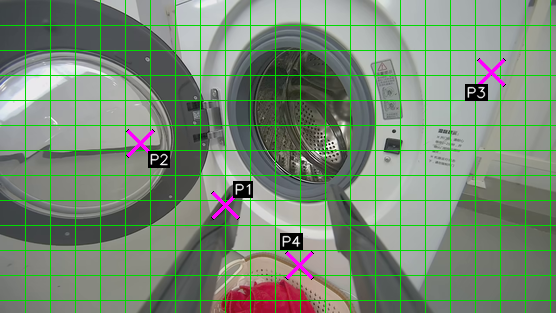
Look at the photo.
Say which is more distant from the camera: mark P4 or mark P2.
mark P4

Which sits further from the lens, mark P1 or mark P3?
mark P3

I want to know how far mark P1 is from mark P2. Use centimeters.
42.4

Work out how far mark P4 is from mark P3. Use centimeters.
47.7

